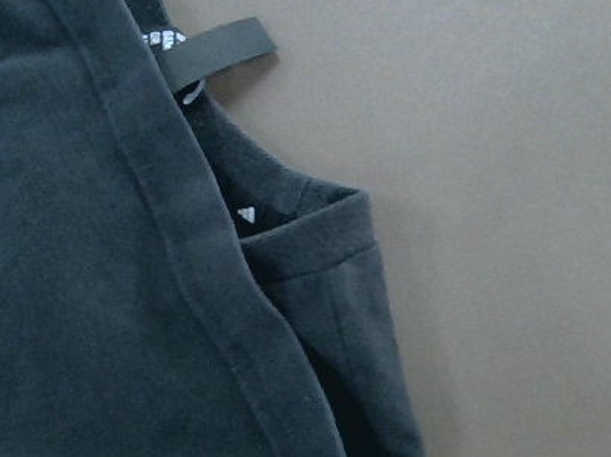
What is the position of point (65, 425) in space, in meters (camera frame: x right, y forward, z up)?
(-0.070, 0.203, -0.058)

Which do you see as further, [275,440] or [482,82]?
[482,82]

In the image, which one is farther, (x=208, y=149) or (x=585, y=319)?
(x=208, y=149)

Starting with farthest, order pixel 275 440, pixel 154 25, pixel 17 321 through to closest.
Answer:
pixel 154 25, pixel 17 321, pixel 275 440

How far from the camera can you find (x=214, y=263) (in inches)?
7.94

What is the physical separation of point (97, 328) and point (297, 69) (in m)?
0.102

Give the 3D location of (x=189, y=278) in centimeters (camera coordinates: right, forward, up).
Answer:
(-3.4, 20.4, -1.4)

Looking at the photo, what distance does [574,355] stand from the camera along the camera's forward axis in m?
0.192

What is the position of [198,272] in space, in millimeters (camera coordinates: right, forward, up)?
(-31, 203, -13)

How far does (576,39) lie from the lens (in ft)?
0.693

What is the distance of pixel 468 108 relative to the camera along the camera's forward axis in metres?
0.213

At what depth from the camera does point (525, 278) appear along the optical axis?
0.651 ft

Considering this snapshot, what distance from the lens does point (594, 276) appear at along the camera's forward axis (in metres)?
0.195

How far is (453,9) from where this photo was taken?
221 millimetres

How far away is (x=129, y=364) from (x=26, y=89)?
97mm

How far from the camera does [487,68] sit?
0.215 m

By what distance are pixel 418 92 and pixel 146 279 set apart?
0.325 ft

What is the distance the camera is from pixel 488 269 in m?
0.201

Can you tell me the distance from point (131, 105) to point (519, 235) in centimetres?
12.3

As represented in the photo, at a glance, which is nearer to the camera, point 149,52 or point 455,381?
point 455,381

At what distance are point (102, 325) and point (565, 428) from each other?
0.131 m

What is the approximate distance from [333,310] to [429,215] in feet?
0.135

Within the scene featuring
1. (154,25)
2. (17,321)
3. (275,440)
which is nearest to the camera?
(275,440)
